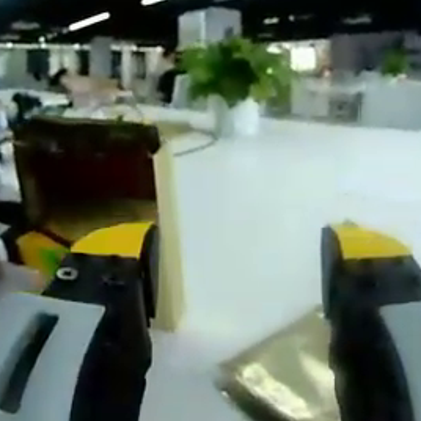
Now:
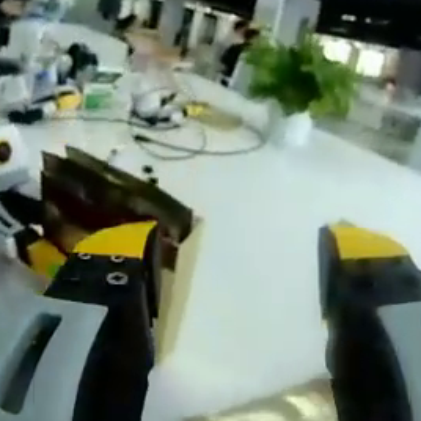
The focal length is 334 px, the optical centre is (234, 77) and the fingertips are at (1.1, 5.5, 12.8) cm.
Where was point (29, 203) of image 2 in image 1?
[8, 206]
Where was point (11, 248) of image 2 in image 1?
[0, 251]
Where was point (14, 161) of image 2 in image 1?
out of view
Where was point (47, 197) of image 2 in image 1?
[25, 174]
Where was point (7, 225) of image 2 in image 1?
out of view
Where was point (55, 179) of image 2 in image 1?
[28, 145]
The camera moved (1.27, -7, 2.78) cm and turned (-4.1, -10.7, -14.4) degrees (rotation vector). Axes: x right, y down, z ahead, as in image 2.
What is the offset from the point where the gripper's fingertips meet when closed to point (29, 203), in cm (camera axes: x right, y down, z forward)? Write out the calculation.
Same point in image 1: (8, 206)
Lens distortion: too large to triangulate
Depth by eye ≈ 26.9 cm
Right of the camera ≈ -20.4 cm
Down from the camera ≈ 12.5 cm
From the fingertips = (right, down, depth) − fingertips = (-20.4, 12.5, 26.9) − (1.1, 5.5, 12.8) = (-21.5, 7.0, 14.1) cm
Between the fingers? no
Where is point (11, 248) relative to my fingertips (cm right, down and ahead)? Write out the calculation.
Same point in image 1: (0, 251)
Lens distortion: too large to triangulate
Depth by eye ≈ 20.8 cm
Right of the camera ≈ -18.9 cm
Down from the camera ≈ 14.5 cm
From the fingertips = (right, down, depth) − fingertips = (-18.9, 14.5, 20.8) − (1.1, 5.5, 12.8) = (-20.0, 9.0, 8.0) cm
Between the fingers? no
